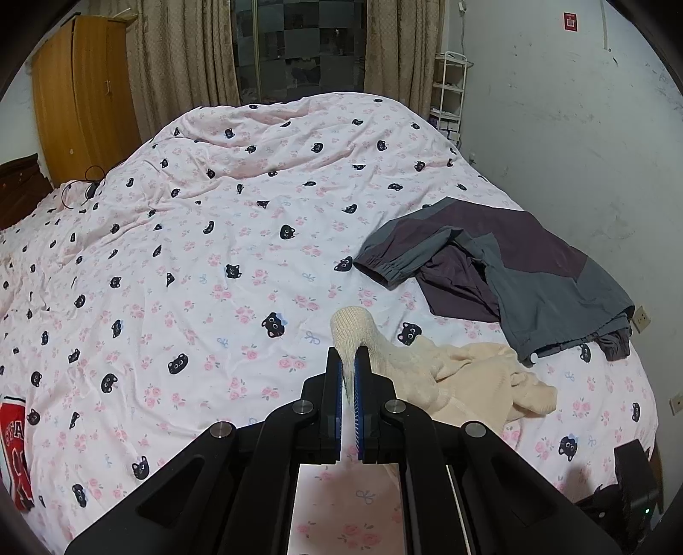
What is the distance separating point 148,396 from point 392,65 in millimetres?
2097

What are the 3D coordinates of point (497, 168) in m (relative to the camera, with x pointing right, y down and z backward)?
(0.988, -0.771, -1.330)

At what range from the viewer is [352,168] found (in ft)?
1.889

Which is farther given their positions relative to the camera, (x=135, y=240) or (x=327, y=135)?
(x=327, y=135)

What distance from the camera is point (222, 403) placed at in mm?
232

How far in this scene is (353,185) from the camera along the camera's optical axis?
0.533m

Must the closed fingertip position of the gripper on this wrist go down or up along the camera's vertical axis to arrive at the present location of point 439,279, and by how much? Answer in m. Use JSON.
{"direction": "up", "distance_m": 0.048}

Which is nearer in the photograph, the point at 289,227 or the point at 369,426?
the point at 369,426

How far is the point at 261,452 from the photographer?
5.6cm

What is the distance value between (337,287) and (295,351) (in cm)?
10.6

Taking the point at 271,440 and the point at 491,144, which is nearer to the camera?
the point at 271,440

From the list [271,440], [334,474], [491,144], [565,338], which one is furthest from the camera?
[491,144]

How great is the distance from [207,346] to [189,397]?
0.071 m

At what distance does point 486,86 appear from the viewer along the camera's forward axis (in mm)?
1107

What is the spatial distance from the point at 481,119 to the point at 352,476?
1941mm

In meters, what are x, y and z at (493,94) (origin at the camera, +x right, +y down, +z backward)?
(0.941, -1.217, -1.088)

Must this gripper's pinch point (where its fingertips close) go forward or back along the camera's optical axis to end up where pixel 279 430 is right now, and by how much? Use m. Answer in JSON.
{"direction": "back", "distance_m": 0.065}

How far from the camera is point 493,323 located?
31.0cm

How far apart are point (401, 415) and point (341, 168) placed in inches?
23.80

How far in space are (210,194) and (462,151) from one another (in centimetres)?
180.6

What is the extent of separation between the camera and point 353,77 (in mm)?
1468

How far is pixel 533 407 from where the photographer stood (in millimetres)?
197

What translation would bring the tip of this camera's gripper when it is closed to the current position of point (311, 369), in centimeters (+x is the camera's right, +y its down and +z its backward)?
(-3.2, 5.0, -13.9)

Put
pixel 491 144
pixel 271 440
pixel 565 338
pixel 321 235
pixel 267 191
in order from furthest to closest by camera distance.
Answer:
pixel 491 144 → pixel 267 191 → pixel 321 235 → pixel 565 338 → pixel 271 440

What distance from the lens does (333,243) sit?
1.344 ft

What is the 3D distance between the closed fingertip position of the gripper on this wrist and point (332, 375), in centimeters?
3.5

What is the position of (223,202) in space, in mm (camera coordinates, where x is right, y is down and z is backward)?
(-263, -193, -520)
